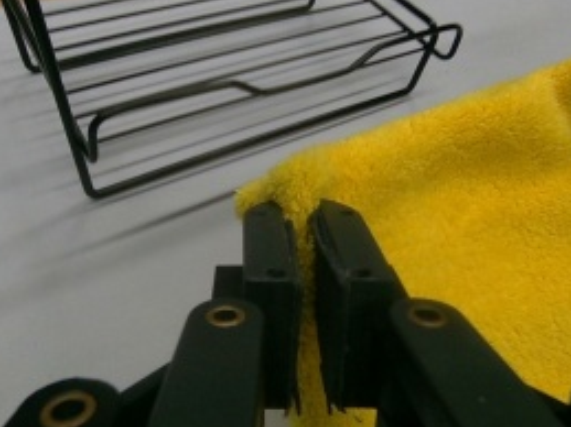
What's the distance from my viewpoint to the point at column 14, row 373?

0.159m

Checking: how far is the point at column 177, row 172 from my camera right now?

0.229m

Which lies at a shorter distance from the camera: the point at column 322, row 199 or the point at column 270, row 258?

the point at column 270, row 258

